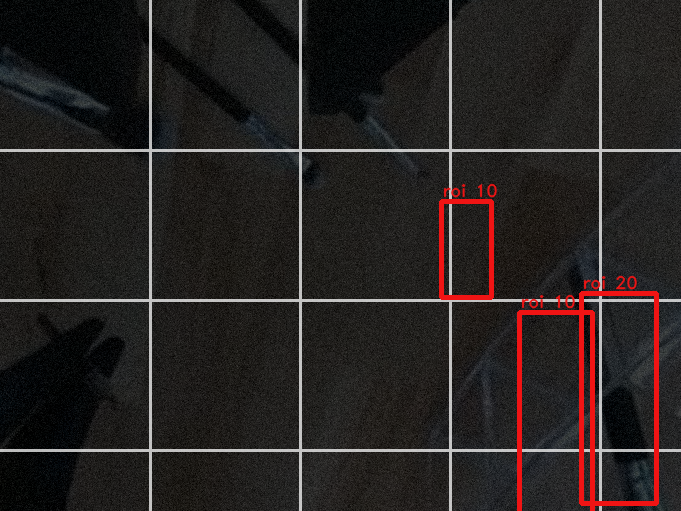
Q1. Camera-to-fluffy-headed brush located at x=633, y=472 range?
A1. ~0.297m

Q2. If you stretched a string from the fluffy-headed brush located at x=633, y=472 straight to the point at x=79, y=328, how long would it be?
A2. ~0.205m

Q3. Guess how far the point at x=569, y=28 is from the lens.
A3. ~0.272m

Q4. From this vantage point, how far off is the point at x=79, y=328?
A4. ~0.284m

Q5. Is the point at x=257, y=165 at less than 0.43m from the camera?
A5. Yep

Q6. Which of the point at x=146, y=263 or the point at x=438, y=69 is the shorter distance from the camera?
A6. The point at x=438, y=69

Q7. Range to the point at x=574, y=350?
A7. ~0.349m

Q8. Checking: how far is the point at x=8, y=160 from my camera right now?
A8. ~0.319m

